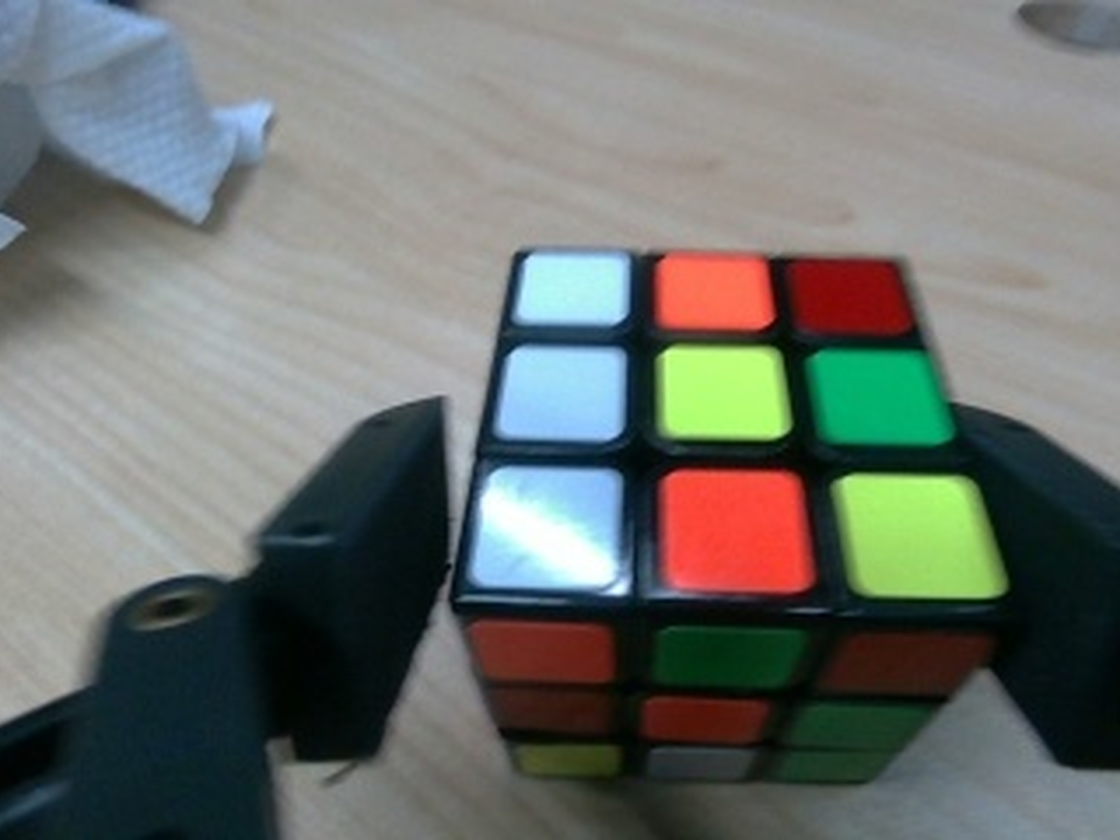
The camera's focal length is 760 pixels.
the colour cube broader than 2cm
yes

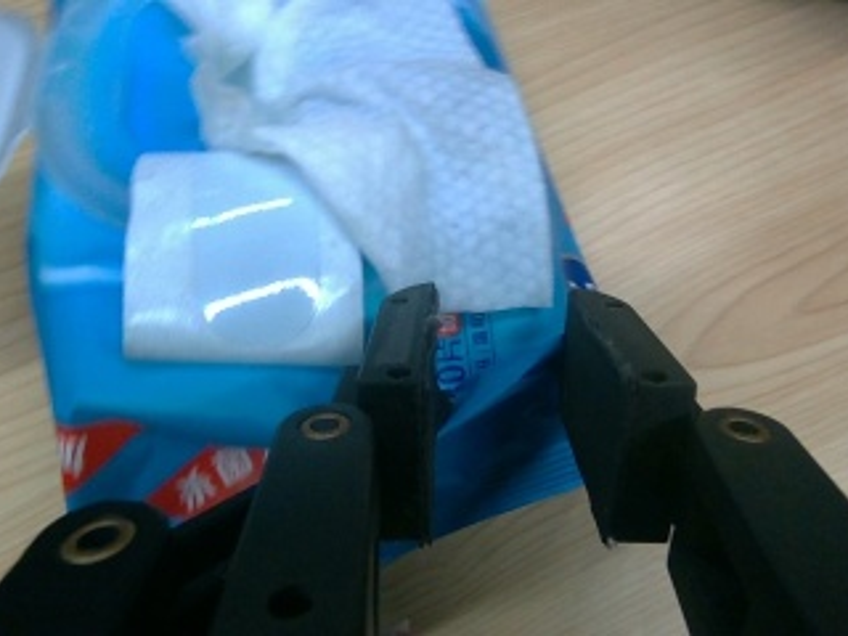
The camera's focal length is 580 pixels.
the white wipe at [242, 261] broader than 3.4cm
yes

